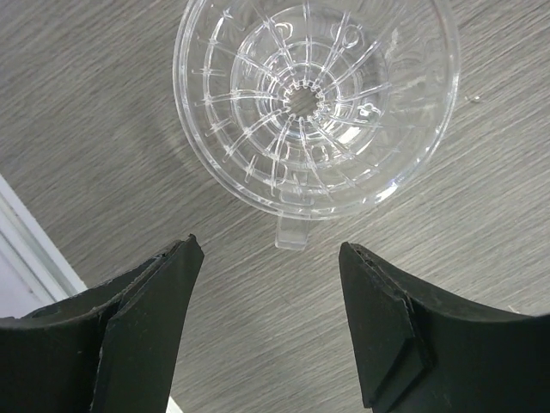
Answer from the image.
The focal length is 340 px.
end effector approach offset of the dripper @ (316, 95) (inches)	4
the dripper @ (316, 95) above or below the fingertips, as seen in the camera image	above
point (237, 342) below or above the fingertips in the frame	below
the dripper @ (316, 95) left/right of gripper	right
